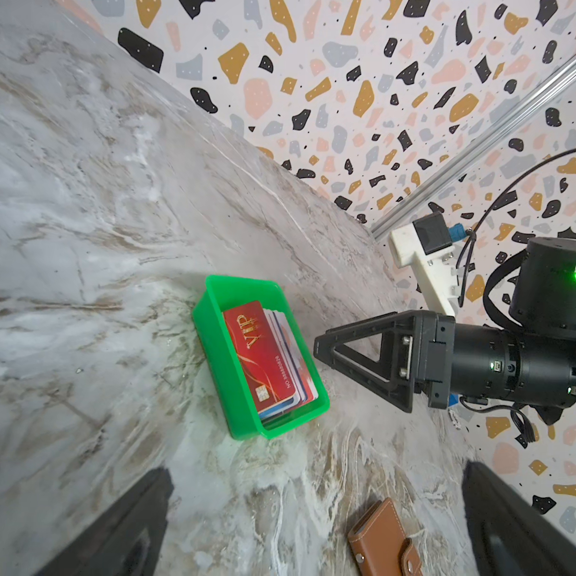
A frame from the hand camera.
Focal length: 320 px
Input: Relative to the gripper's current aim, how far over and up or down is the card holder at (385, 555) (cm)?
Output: right by 6.4 centimetres and down by 23.7 centimetres
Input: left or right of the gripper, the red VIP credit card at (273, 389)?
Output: left
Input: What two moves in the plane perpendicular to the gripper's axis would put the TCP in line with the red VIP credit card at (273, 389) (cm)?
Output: left by 3.4 centimetres and down by 9.5 centimetres
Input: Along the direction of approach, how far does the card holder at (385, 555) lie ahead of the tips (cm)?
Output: 10.1 centimetres
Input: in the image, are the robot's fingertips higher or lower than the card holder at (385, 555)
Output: higher
